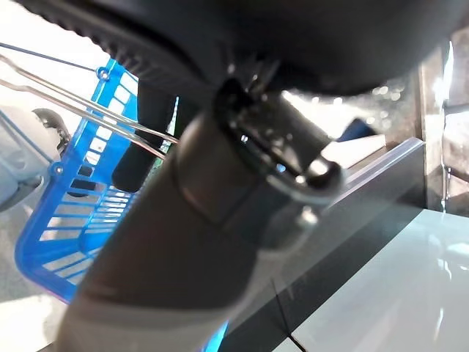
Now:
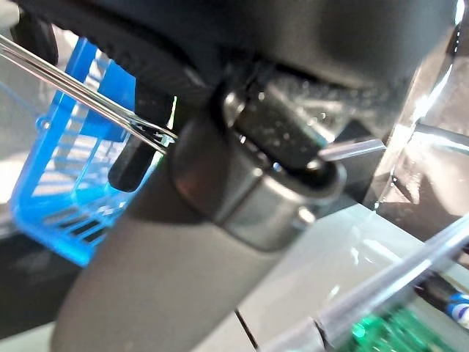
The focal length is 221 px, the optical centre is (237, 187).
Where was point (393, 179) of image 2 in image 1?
[448, 169]
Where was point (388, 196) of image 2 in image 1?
[451, 189]
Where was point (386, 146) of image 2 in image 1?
[424, 140]
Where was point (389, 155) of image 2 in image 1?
[431, 148]
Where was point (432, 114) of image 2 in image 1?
[456, 92]
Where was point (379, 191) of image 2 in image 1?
[438, 187]
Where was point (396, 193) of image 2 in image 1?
[458, 184]
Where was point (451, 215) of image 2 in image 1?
out of view
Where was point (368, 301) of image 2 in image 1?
out of view
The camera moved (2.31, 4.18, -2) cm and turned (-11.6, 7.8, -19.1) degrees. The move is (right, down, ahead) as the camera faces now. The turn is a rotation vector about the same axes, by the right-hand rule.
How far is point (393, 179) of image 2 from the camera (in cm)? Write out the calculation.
Match in image 1: (448, 169)
Lens distortion: small
Without the rotation = (448, 169) rotated by (11.6, -7.8, 19.1) degrees = (400, 187)
Parallax in y = 187 - 179 = 8 px, too small to triangulate
Depth by eye ≈ 107.1 cm
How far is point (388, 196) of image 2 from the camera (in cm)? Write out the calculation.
Match in image 1: (451, 189)
Lens distortion: small
Without the rotation = (451, 189) rotated by (11.6, -7.8, 19.1) degrees = (394, 205)
Parallax in y = 205 - 196 = 9 px, too small to triangulate
Depth by eye ≈ 112.2 cm
